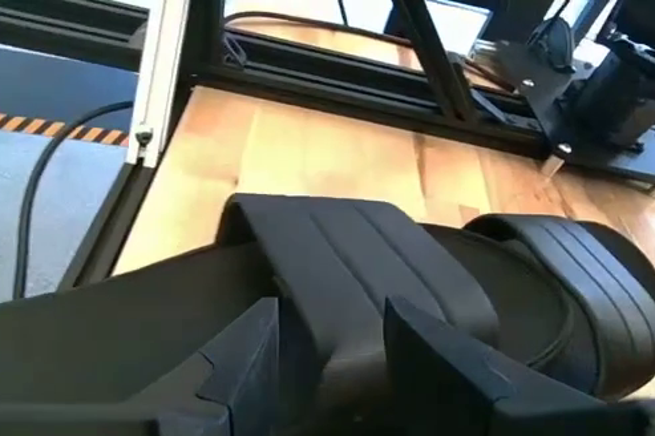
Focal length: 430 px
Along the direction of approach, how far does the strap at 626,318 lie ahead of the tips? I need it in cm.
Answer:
5.5 cm.
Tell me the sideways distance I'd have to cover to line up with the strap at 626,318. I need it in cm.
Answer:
12.3 cm right.
